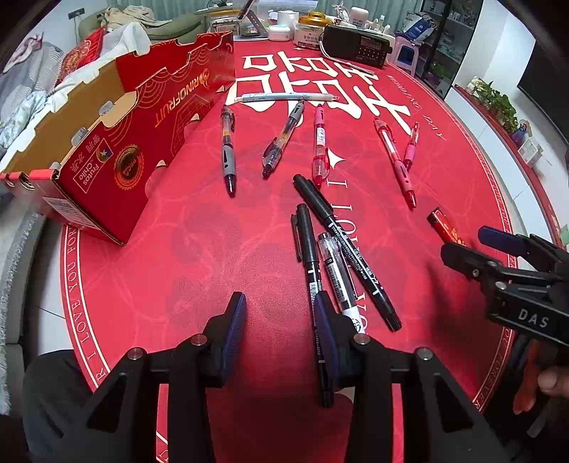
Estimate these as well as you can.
Which lies at a shorter distance from the camera: the point at (151, 137) or the point at (252, 164)?
Options: the point at (151, 137) | the point at (252, 164)
the point at (151, 137)
Which is closer: the point at (453, 278), the point at (101, 220)?
Options: the point at (101, 220) | the point at (453, 278)
the point at (101, 220)
How much extra depth does the point at (260, 326) have over the point at (410, 356)?
Options: 6.4 centimeters | 12.2 centimeters | 23.4 centimeters
6.4 centimeters
